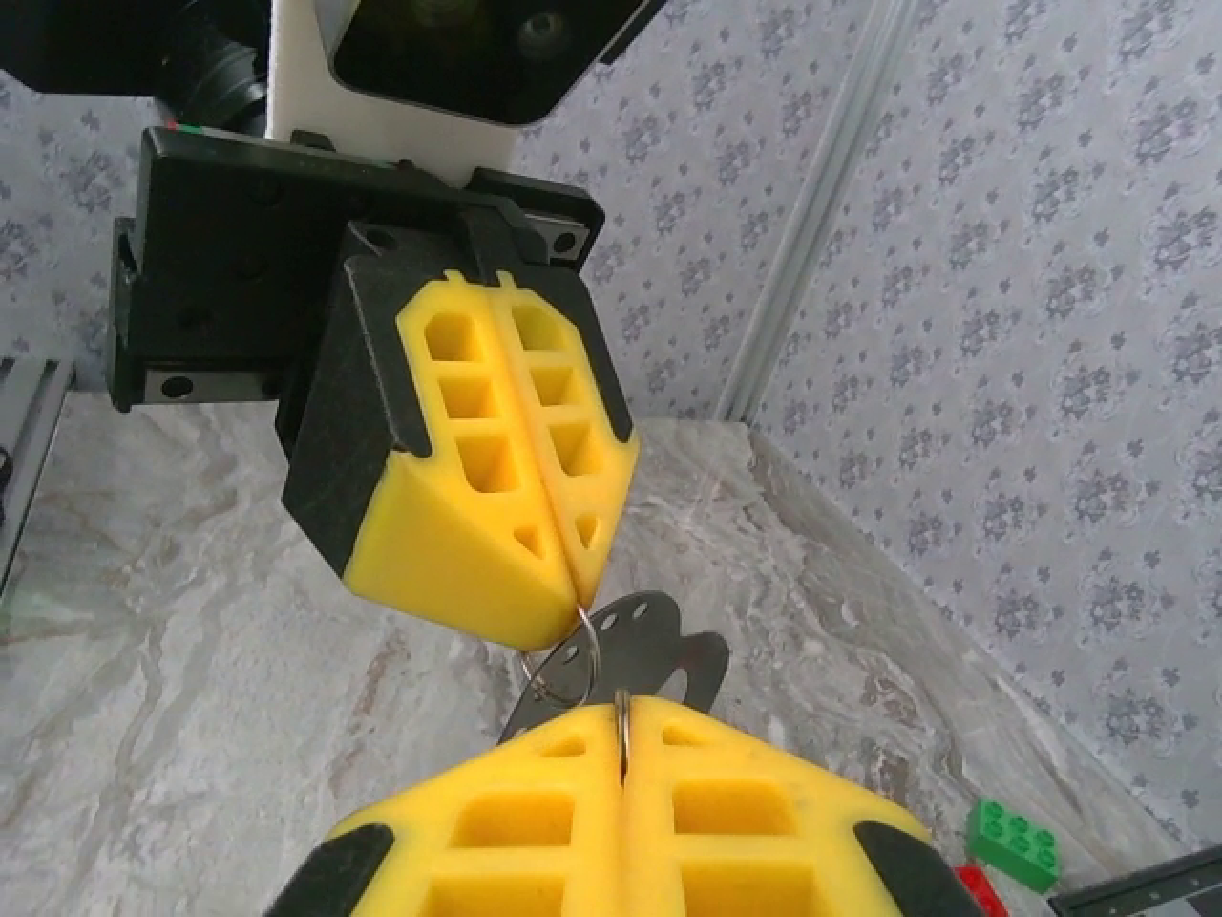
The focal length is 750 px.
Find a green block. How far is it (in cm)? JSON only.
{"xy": [1016, 845], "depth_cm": 45.1}
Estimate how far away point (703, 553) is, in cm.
67.0
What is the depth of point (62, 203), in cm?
58.6
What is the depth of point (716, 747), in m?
0.08
